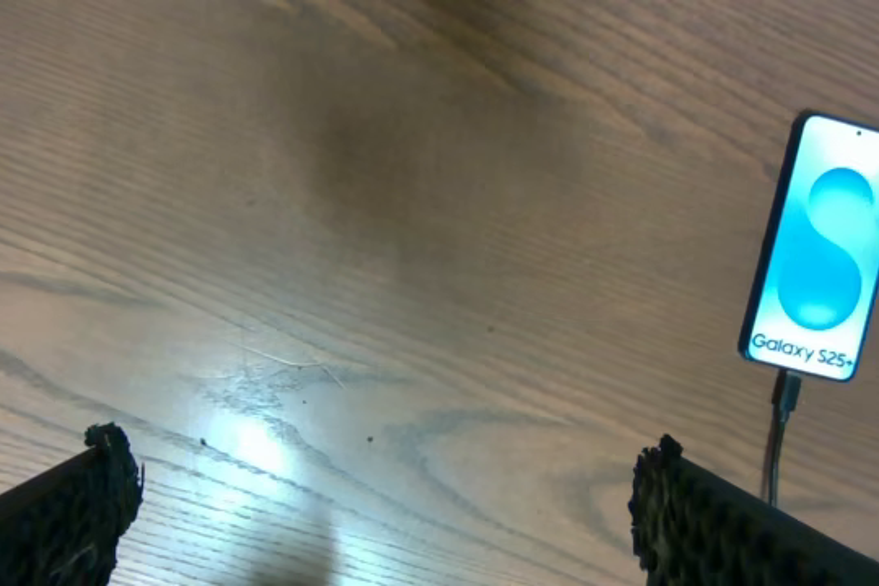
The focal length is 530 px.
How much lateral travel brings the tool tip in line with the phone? 280 mm right
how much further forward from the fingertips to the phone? 244 mm
